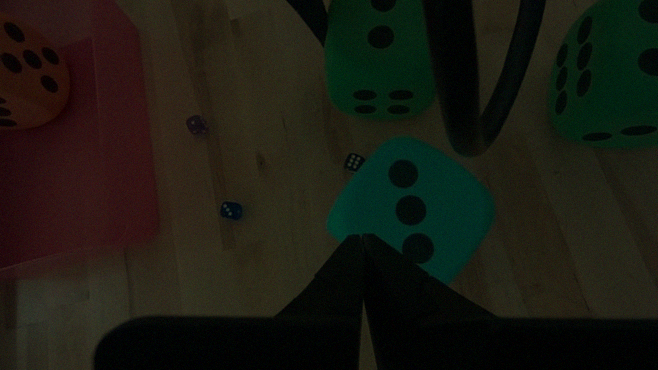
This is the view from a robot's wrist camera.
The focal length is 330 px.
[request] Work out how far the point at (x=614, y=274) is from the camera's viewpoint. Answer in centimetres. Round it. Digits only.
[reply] 23
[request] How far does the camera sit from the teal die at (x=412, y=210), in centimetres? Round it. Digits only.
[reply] 19
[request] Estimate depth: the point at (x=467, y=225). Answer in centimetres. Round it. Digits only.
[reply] 18
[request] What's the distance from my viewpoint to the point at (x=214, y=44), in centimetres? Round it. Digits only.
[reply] 33
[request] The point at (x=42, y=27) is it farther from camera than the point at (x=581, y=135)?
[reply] yes
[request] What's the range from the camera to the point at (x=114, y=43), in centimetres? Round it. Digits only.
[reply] 29
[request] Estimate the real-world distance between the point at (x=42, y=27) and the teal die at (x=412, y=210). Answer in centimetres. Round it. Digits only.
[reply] 44
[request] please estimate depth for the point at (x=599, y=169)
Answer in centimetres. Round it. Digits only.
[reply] 25
